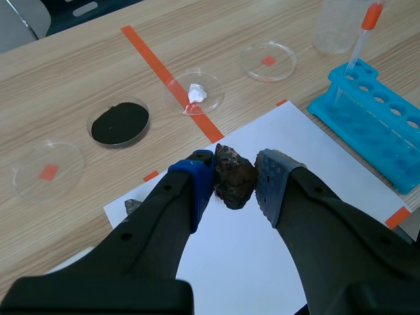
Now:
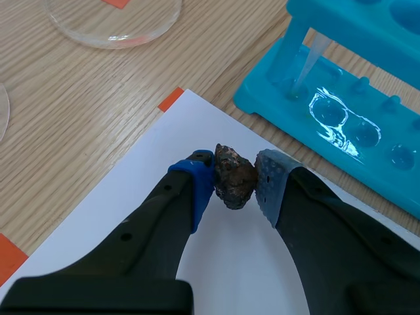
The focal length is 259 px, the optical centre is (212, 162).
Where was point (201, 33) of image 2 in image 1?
[300, 81]
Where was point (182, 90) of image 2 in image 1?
[286, 101]
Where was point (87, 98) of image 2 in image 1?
[250, 96]
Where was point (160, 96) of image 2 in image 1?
[277, 101]
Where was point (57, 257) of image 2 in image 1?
[233, 140]
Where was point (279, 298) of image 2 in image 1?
hidden
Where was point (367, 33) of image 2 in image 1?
[347, 87]
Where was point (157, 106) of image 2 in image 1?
[275, 104]
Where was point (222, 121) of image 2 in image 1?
[299, 114]
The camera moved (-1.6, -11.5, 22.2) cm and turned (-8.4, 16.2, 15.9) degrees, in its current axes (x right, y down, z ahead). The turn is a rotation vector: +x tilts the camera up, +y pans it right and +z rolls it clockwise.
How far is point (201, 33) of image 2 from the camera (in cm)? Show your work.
Match in image 1: (300, 81)
Lens distortion: small
With the camera's turn undone = (300, 81) rotated by (8.4, -16.2, -15.9) degrees = (196, 30)
Shift in x = 196 - 201 = -5 px, too small to triangulate
Estimated depth ≈ 17.4 cm
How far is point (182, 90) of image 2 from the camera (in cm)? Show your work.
Match in image 1: (286, 101)
Lens distortion: small
With the camera's turn undone = (286, 101) rotated by (8.4, -16.2, -15.9) degrees = (188, 54)
Shift in y = 54 - 90 = -36 px
Pixels from centre = 54 - 162 = -108 px
Depth = (focal length * move down - pixels from centre * move ahead) / shift = (259 * (-11.5) - (-108) * 22.2) / (-36) = (-2978.5 - (-2397.6)) / (-36) = -580.9 / (-36) = 16.1 cm
